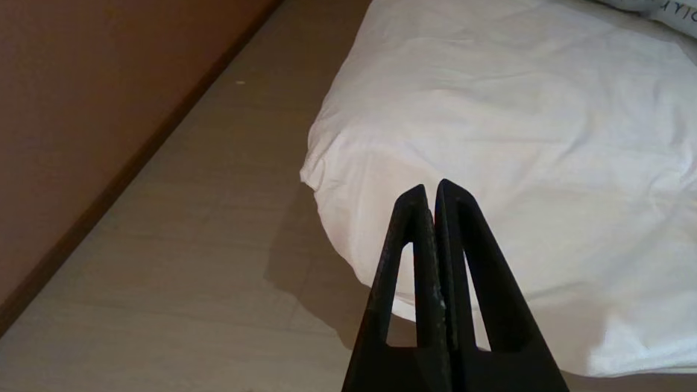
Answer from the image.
Tell me the distance from the camera to the brown wall at pixel (46, 95). Answer: 107.8 cm.
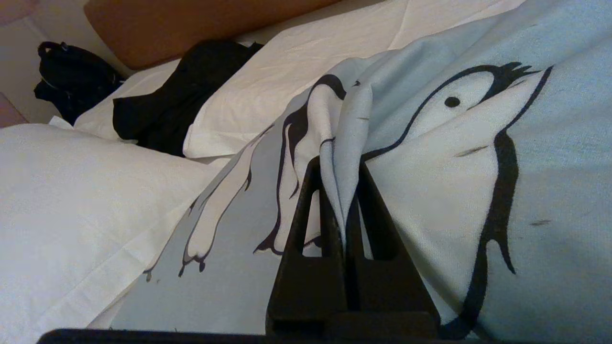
Tell me the distance from the camera to the point at (36, 55). Answer: 144.8 cm.
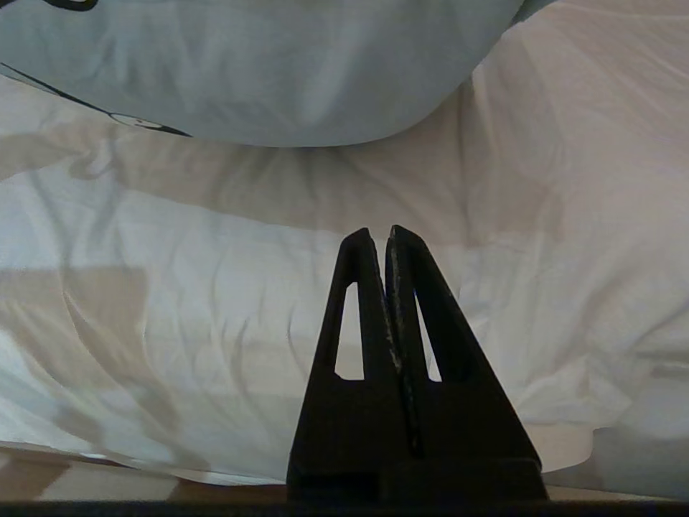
Tell me the distance from the camera to the point at (535, 94). Answer: 35.5 cm.
